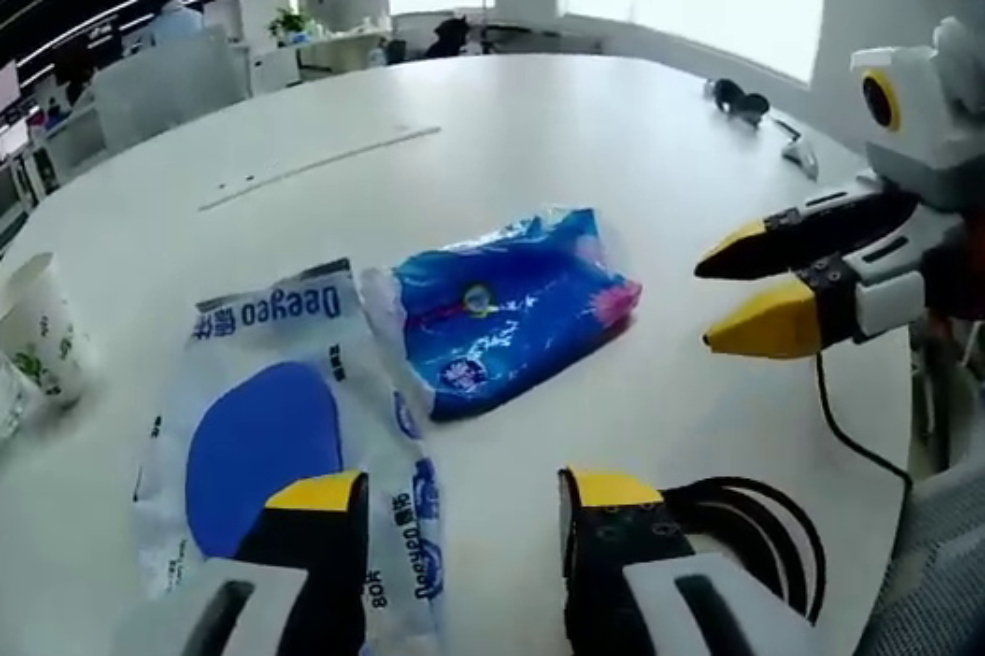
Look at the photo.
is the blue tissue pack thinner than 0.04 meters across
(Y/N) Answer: N.
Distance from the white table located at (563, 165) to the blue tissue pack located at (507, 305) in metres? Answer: About 0.235 meters.
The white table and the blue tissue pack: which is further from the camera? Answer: The white table.
